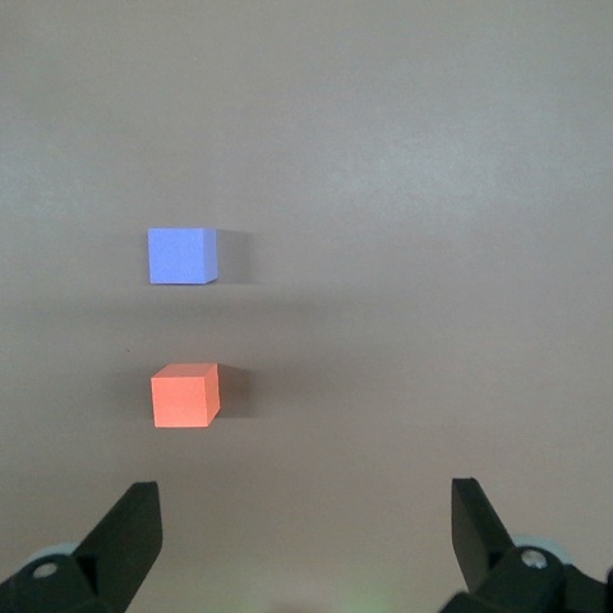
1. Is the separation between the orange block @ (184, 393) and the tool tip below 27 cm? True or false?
False
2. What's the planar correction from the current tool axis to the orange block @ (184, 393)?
Left 16.2 cm; down 8.3 cm
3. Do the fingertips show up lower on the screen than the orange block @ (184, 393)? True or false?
True
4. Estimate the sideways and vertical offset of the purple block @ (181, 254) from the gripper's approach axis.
Left 15.5 cm; up 7.4 cm
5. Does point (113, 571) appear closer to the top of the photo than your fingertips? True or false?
False
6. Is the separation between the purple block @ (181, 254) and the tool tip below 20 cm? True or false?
False
